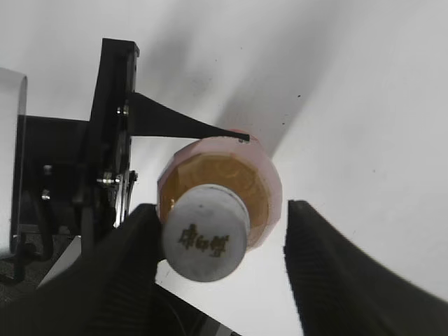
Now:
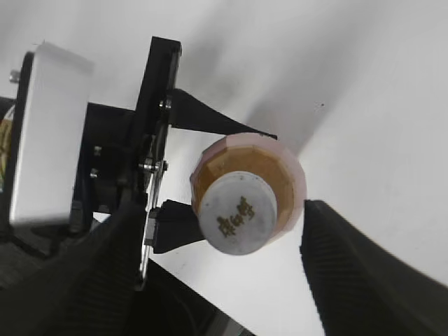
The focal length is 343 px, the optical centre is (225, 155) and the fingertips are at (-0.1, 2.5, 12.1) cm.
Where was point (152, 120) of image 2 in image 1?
[110, 129]
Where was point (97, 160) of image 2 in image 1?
[49, 180]
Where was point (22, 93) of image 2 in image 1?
out of view
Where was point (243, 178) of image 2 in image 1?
[211, 196]
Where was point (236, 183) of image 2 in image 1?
[202, 201]
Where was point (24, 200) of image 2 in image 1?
out of view
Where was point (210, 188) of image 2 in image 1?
[175, 205]
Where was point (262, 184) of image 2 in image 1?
[231, 201]
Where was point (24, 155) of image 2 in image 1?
out of view
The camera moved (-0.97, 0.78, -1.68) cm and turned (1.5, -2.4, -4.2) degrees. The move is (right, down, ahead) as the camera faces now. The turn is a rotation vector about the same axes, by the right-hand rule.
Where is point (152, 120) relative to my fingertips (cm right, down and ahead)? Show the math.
Match in image 1: (110, 129)
Lens distortion: small
Corrected for the turn = (110, 129) rotated by (-1.5, 2.4, 4.2) degrees = (128, 131)
Parallax in x = 128 - 152 = -24 px
Pixels from centre = 128 - 225 = -97 px
Depth = (focal length × move right - pixels from centre × move ahead) / parallax = (343 × (-0.97) - (-97) × (-1.68)) / (-24) = (-332.71 - 162.96) / (-24) = -495.67 / (-24) = 20.7 cm
Right of the camera = (x - centre x) × depth / focal length = (152 - 225) × 20.7 / 343 = -4.4 cm
Down from the camera = (y - centre y) × depth / focal length = (120 - 155) × 20.7 / 343 = -2.1 cm
From the fingertips = (right, down, depth) - fingertips = (-4.4, -2.1, 20.7) - (-0.1, 2.5, 12.1) = (-4.3, -4.6, 8.6) cm
Between the fingers? no
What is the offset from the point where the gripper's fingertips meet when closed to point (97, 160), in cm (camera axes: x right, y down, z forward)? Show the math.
Match in image 1: (49, 180)
Lens distortion: small
Corrected for the turn = (49, 180) rotated by (-1.5, 2.4, 4.2) degrees = (65, 176)
Parallax in x = 65 - 97 = -32 px
Pixels from centre = 65 - 225 = -160 px
Depth = (focal length × move right - pixels from centre × move ahead) / parallax = (343 × (-0.97) - (-160) × (-1.68)) / (-32) = (-332.71 - 268.8) / (-32) = -601.51 / (-32) = 18.8 cm
Right of the camera = (x - centre x) × depth / focal length = (97 - 225) × 18.8 / 343 = -7.0 cm
Down from the camera = (y - centre y) × depth / focal length = (160 - 155) × 18.8 / 343 = 0.3 cm
From the fingertips = (right, down, depth) - fingertips = (-7.0, 0.3, 18.8) - (-0.1, 2.5, 12.1) = (-6.9, -2.2, 6.7) cm
Between the fingers? no
